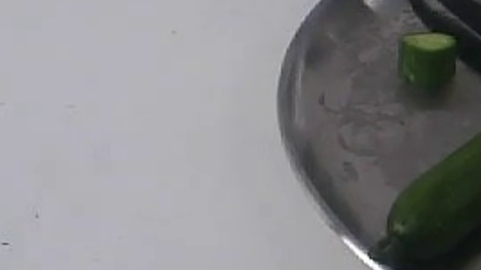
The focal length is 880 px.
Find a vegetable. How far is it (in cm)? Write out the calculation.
Location: (427, 56)
Edges: (427, 33), (427, 92)
Apparent span = 92 - 33 = 59 px
Physical span ≈ 2.5 cm
Distance from the camera = focal length * physical span / apparent span = 880 * 2.5 / 59 = 37.3 cm
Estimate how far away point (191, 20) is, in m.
0.417
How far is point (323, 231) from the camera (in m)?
0.315
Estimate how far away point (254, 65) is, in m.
0.388
